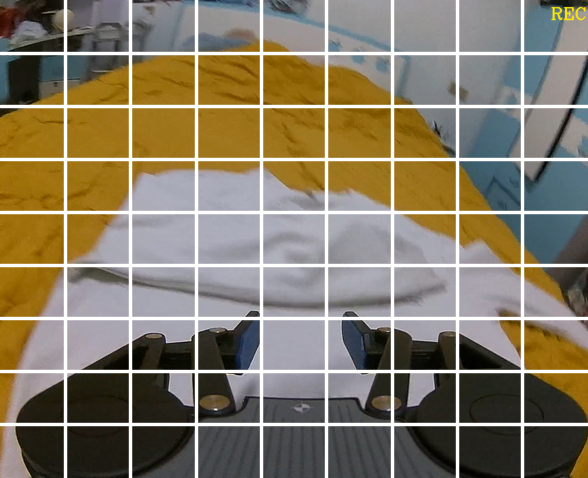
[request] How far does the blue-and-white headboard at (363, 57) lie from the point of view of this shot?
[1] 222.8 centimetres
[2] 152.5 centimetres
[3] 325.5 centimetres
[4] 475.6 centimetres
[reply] 2
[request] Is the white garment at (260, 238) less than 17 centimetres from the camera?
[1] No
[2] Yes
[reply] 1
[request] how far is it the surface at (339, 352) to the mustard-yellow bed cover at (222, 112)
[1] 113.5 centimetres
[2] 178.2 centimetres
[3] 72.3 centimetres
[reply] 3
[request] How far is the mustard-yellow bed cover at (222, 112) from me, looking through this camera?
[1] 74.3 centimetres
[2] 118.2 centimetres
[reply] 1
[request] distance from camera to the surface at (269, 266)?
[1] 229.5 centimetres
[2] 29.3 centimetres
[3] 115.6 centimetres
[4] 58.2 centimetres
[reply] 2
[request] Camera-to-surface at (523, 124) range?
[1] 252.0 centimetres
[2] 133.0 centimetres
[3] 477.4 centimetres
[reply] 2
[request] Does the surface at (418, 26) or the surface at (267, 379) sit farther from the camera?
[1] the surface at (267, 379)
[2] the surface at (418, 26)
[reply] 2
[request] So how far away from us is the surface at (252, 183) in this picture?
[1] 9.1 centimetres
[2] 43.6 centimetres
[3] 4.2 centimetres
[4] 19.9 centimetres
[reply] 2
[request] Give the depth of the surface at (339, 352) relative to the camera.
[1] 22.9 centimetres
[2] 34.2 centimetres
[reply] 1
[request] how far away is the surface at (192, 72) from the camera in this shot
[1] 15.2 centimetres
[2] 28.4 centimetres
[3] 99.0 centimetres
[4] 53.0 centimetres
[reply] 3
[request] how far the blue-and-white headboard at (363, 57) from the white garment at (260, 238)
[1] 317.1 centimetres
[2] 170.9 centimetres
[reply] 2
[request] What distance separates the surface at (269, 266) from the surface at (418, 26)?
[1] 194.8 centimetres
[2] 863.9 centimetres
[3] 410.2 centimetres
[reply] 1
